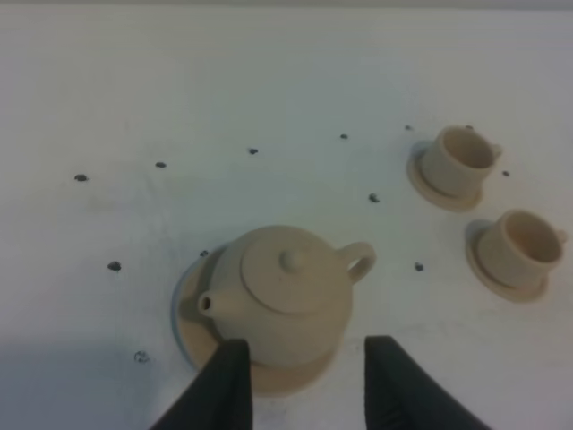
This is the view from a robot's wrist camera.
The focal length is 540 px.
- Report the depth value at point 37,398.
- 28.1 cm
- Please report the distance between the lens and point 8,171.
- 34.4 cm
- Estimate the distance between the camera and point 283,354.
- 29.4 cm
- Estimate the real-world distance between point 8,171 and point 83,119.
- 6.6 cm
- What's the camera depth reading for point 146,152?
- 38.9 cm
- Point 37,398 from point 146,152, distance?
- 17.8 cm
- Okay, how far behind point 83,119 does point 446,58 sit?
- 19.8 cm
